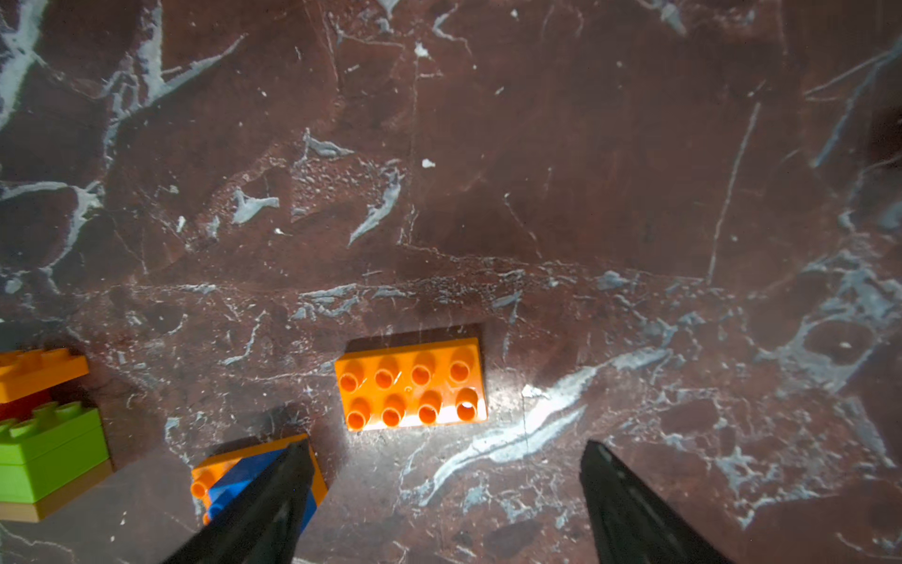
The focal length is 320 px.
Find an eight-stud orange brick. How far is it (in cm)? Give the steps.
Position in the image: (411, 383)
Edge pixels: (339, 392), (483, 375)
Apparent size = √((483 − 339)² + (392 − 375)²) = 145 px
Real size ≈ 6.3 cm
Distance from the camera = focal length × real size / apparent size = 320 × 6.3 / 145 = 13.9 cm
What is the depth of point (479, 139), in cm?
12.7
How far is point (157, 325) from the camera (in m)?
0.165
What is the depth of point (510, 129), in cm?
12.5
